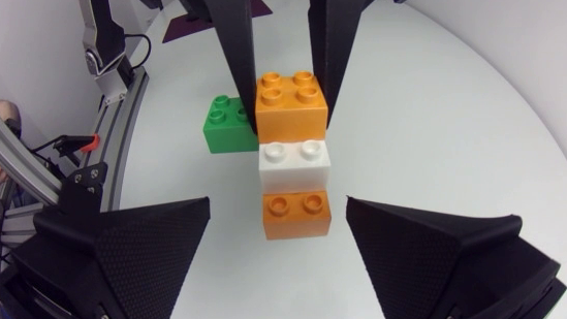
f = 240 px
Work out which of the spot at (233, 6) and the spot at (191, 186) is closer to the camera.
the spot at (233, 6)
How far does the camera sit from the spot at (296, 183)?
0.106 m
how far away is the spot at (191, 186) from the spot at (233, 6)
0.247 m
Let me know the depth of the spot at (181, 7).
0.811 m
